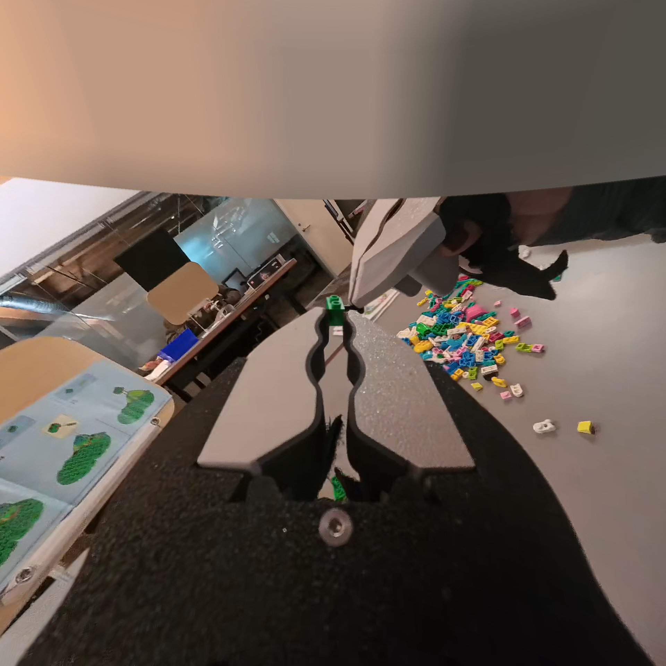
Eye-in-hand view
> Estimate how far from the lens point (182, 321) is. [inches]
Depth: 63.9in.
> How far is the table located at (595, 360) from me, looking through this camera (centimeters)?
Estimated at 24.7cm.
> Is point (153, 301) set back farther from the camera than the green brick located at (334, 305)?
yes
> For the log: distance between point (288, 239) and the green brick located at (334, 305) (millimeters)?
~4399mm
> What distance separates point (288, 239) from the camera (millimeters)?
About 4247mm.
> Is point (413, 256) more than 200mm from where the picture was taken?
no
